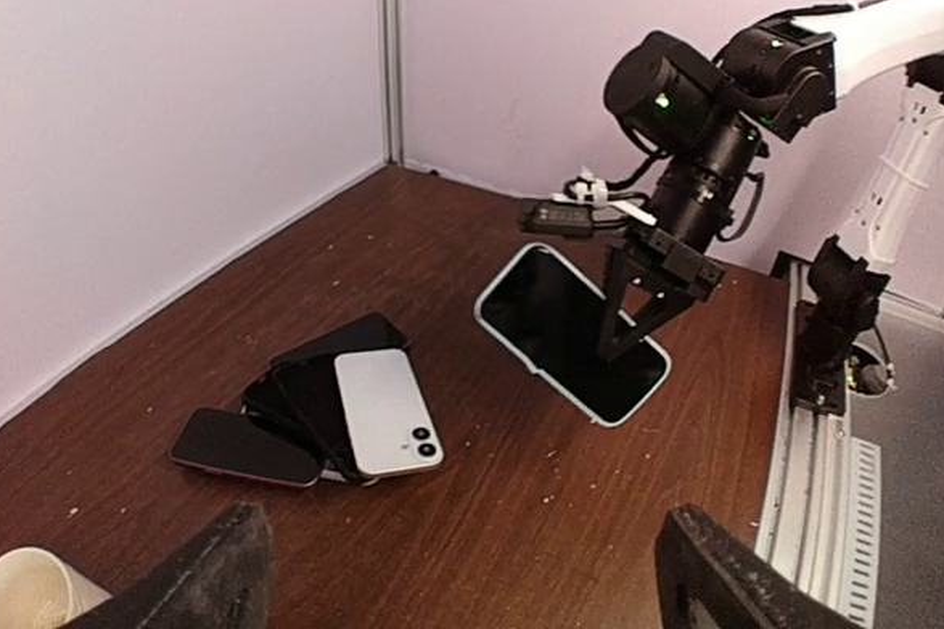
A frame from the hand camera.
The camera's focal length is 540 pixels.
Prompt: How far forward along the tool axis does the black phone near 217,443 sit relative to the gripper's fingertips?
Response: 27 centimeters.

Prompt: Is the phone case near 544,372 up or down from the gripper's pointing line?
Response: Down.

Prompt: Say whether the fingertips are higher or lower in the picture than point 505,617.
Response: Higher.

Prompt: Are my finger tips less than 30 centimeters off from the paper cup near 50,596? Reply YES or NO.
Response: NO.

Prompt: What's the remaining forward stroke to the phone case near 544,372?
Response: 26 centimeters.

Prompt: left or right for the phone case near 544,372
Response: Right.

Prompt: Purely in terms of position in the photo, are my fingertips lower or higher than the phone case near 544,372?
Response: Lower.

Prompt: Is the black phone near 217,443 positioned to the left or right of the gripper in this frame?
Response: Left.

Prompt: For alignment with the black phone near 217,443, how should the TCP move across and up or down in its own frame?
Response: Left 22 centimeters; down 24 centimeters.

